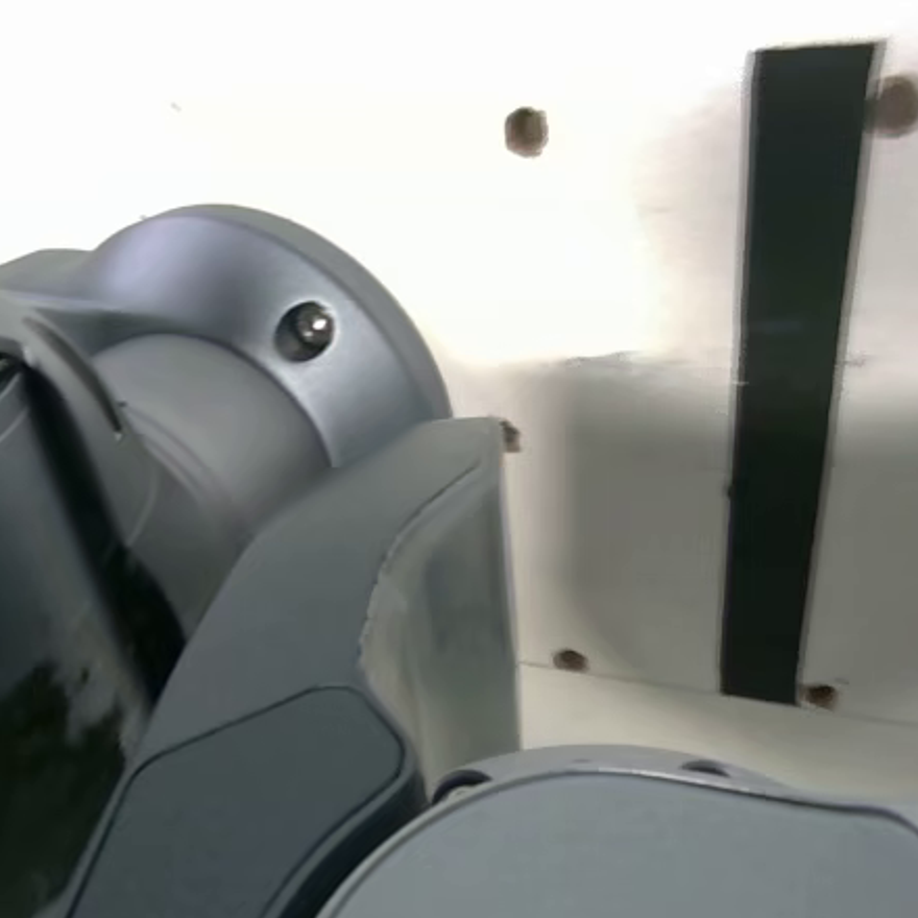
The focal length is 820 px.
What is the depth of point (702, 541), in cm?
19.1
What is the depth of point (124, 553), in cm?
13.2
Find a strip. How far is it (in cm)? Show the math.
Location: (791, 355)
Edge pixels: (736, 361), (839, 374)
Apparent size = sqrt((839 - 736)^2 + (374 - 361)^2) = 104 px
True size: about 2.0 cm
Distance from the camera = focal length * true size / apparent size = 820 * 2.0 / 104 = 15.8 cm
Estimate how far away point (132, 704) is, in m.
0.133
